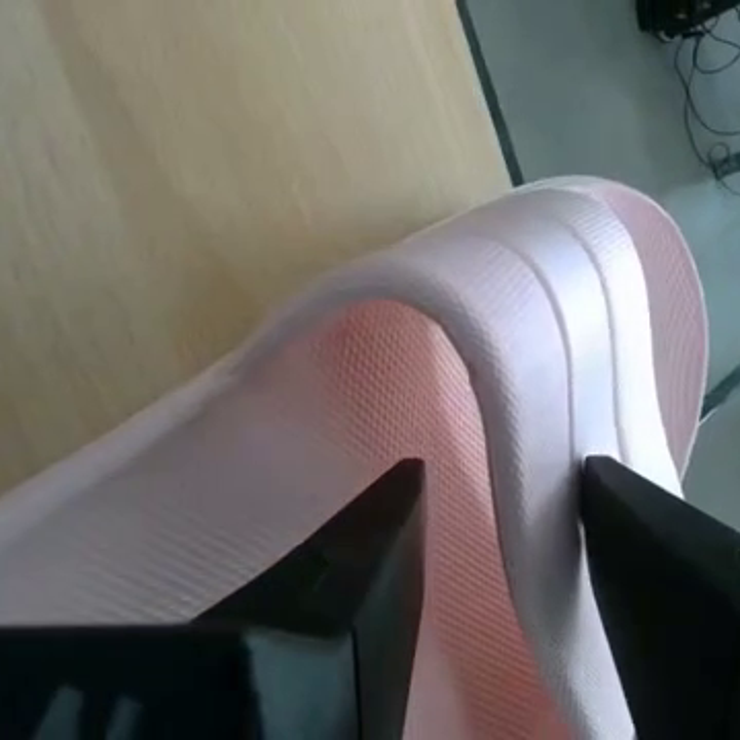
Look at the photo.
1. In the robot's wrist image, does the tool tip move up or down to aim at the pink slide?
Up.
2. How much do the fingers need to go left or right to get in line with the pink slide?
Left by 0.5 centimeters.
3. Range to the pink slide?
Around 9.3 centimeters.
